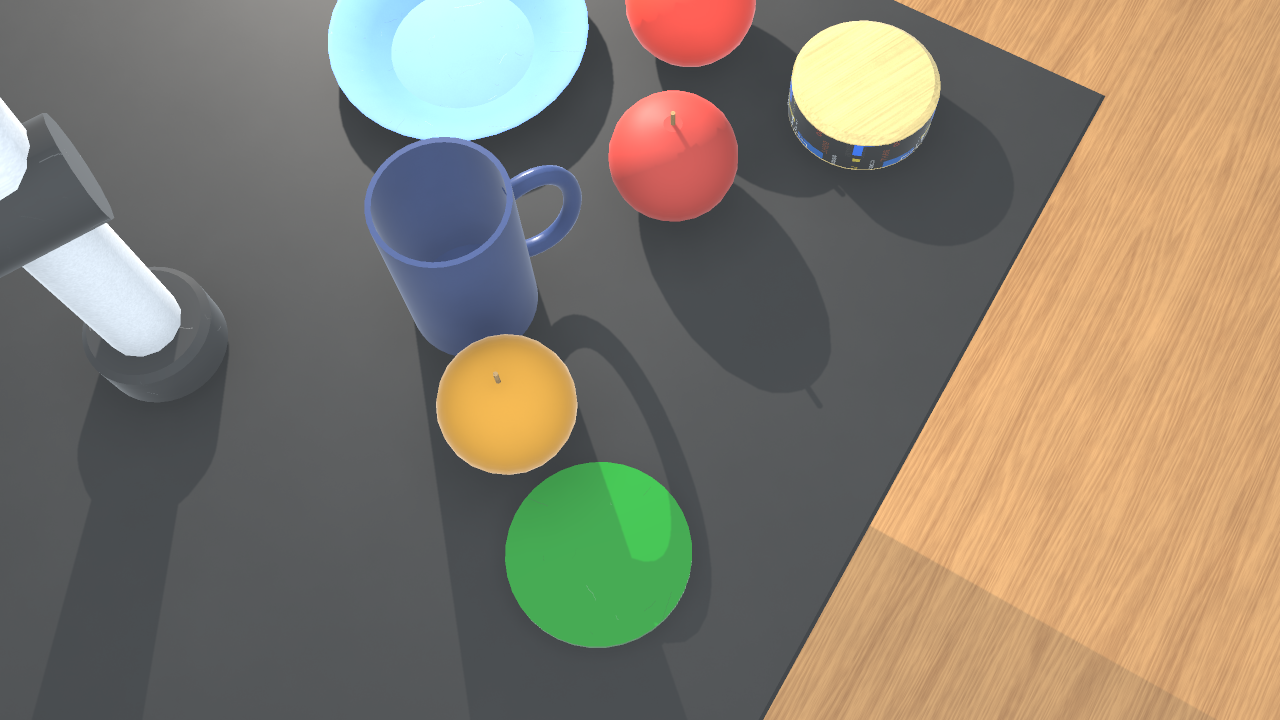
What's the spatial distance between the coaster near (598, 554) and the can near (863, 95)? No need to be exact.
About 12 inches
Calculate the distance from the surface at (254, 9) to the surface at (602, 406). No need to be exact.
About 14 inches
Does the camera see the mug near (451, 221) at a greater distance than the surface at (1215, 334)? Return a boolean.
False
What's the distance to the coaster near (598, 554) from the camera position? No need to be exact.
About 25 inches
